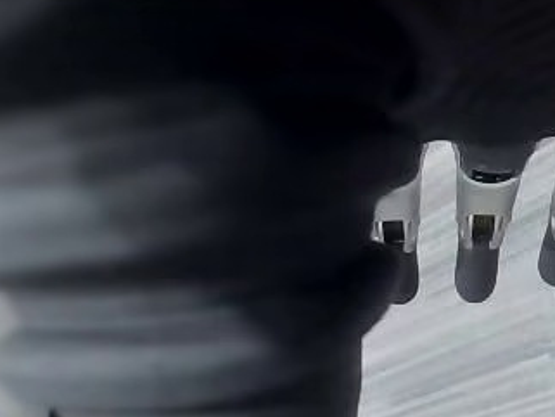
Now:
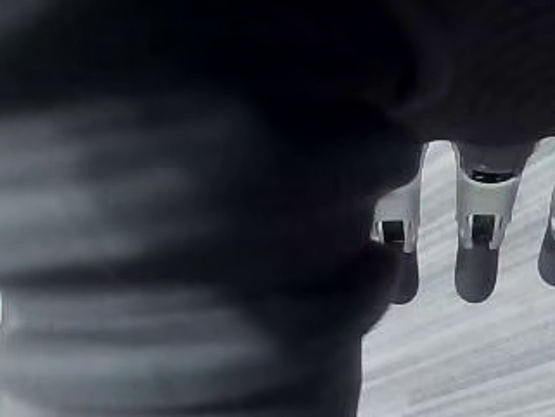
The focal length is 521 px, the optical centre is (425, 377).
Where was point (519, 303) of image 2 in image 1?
[496, 304]
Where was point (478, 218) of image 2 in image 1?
on the gripper
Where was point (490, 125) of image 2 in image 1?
on the gripper
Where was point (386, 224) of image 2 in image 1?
on the gripper
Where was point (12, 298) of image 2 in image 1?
on the gripper
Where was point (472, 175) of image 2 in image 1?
on the gripper
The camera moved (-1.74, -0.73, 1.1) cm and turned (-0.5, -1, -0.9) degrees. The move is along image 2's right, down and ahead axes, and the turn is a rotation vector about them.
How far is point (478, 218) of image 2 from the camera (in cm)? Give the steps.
Same point in image 1: it moves with the camera, so can't triangulate
Depth by eye ~ 14.2 cm
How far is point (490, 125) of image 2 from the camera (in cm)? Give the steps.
Same point in image 1: it moves with the camera, so can't triangulate
Depth by eye ~ 6.9 cm
